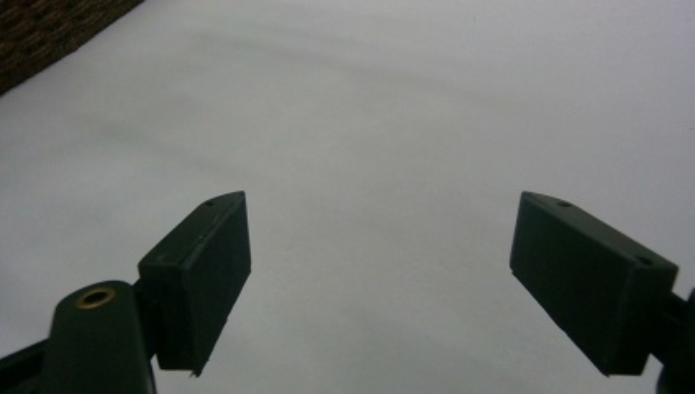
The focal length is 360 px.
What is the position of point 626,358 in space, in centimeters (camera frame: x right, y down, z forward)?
(5.5, 3.2, 6.9)

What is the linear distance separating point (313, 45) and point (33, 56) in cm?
25.2

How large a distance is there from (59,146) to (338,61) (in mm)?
218

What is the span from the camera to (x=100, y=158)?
0.25 metres

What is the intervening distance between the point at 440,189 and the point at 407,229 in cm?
3.2

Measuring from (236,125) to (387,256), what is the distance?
0.472 ft

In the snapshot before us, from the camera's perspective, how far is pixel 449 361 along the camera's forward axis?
15.7 cm

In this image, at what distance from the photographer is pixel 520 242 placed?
0.10m

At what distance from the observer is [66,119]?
10.99 inches

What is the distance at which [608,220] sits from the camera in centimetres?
18.4

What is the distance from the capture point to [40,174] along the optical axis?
248 mm

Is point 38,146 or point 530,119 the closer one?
point 530,119

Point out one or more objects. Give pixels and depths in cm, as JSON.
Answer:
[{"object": "white tabletop", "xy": [369, 105], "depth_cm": 24.7}]

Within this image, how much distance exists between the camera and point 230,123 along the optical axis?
25.4 cm

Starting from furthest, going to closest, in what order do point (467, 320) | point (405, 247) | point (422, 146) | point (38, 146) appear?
1. point (38, 146)
2. point (422, 146)
3. point (405, 247)
4. point (467, 320)

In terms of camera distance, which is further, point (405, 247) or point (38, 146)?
point (38, 146)

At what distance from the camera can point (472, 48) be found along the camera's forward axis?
269 millimetres

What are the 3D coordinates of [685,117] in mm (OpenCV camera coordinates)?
(205, -48, 214)
